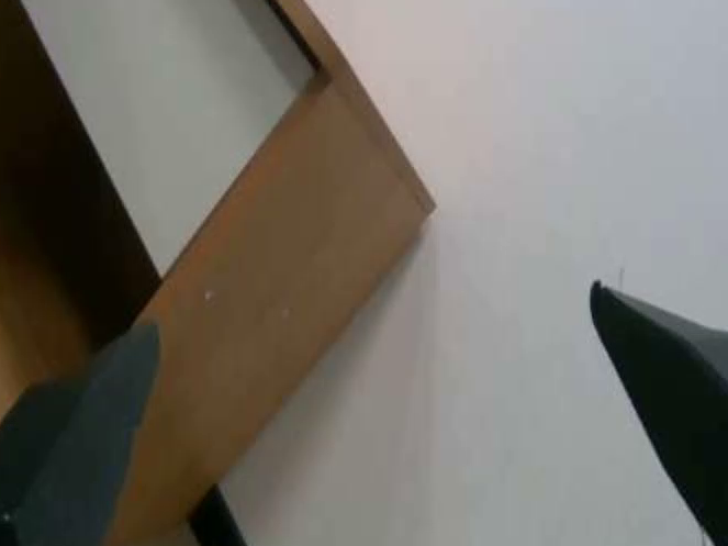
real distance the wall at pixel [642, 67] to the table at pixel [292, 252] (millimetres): 411
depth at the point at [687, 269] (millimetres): 550
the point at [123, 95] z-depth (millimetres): 379
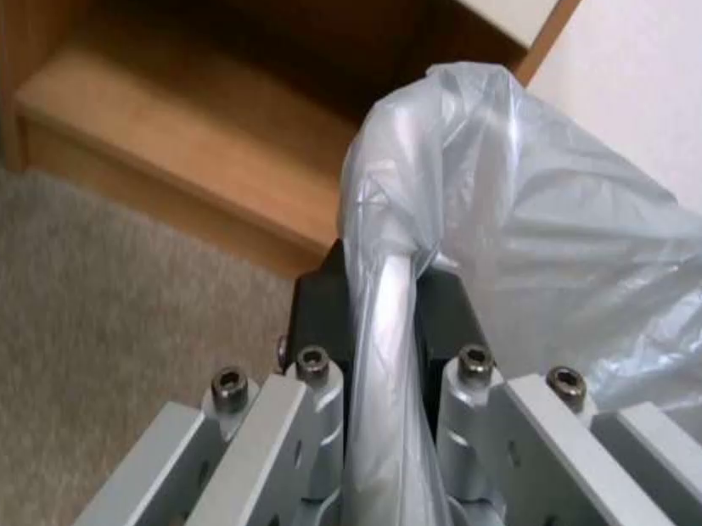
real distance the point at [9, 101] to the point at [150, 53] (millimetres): 142
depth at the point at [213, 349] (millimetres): 383
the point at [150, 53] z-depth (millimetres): 439
